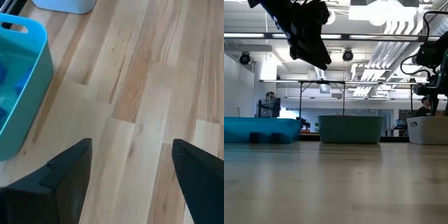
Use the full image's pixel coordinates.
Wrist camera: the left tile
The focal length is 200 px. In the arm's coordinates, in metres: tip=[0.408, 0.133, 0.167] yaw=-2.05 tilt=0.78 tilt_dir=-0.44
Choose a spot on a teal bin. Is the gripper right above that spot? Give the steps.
Teal bin: at (35, 93)
Spot straight below the gripper: (131, 183)
Offset right in the picture ≈ -0.130 m
Offset up in the picture ≈ 0.115 m
Picture right, in the arm's axes = (cos(yaw), sin(yaw)) = (cos(-2.05), sin(-2.05)) = (-0.461, -0.887)
Picture up, in the arm's axes = (-sin(yaw), cos(yaw)) = (0.887, -0.461)
Move = offset right · picture right + offset up · picture up = -0.130 · (-0.461, -0.887) + 0.115 · (0.887, -0.461) = (0.162, 0.062) m
Goal = tip + move = (0.408, 0.133) + (0.162, 0.062) = (0.570, 0.195) m
Distance to move = √(0.162² + 0.062²) = 0.173 m
Lined up (within 0.02 m)? 0.173 ≥ 0.02, so no
